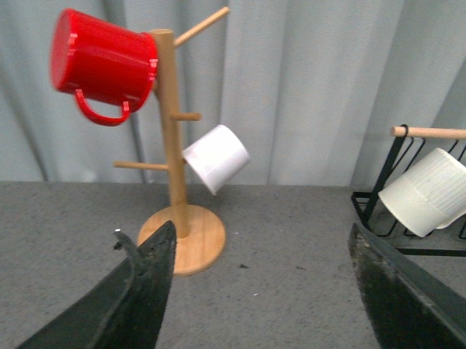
1. Would the red mug need a longer hook than the cup to pull it in to the camera?
No.
2. If the red mug were moved slightly leftward in the frame, would it get farther from the cup in the image?
Yes.
3. Which side of the photo is the red mug not on, left or right?
Right.
4. With focus locked on the red mug, does the cup sit in front of the focus or behind the focus?
Behind the focus.
5. Printing this photo line by line beginning at the top, would the cup start printing later than the red mug?
Yes.
